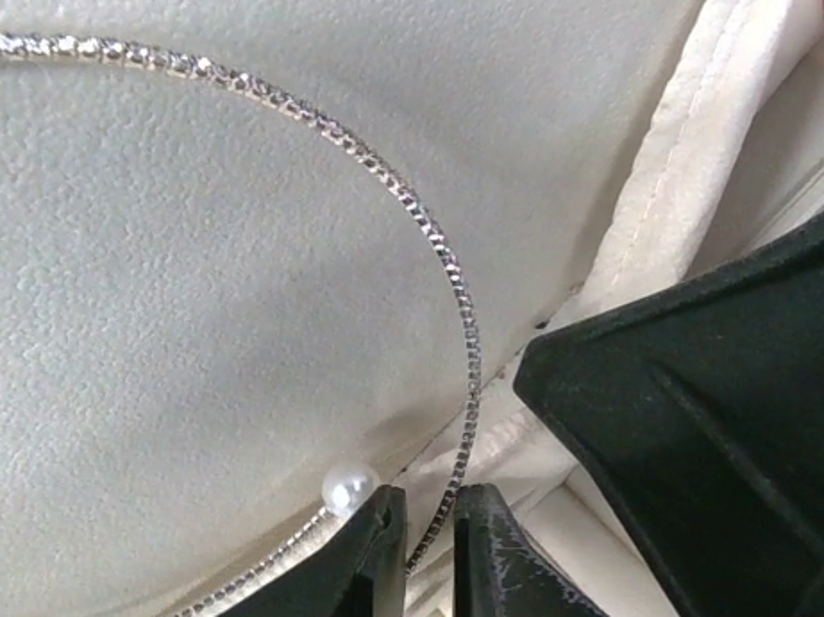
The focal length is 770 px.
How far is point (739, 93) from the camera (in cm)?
13.0
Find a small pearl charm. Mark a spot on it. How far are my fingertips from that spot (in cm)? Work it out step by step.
Where the fingertips would meet: pixel (441, 502), depth ≈ 14.8 cm
Small pearl charm: pixel (351, 480), depth ≈ 14.6 cm
Ahead = object depth - fingertip depth = 14.6 - 14.8 = -0.2 cm
Right of the fingertips ≈ -1.7 cm
Down from the fingertips ≈ -0.4 cm
Distance = √(ahead² + right² + down²) = √((-0.2)² + (-1.7)² + (-0.4)²) = 1.8 cm
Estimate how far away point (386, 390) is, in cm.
14.2
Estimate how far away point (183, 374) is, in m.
0.115
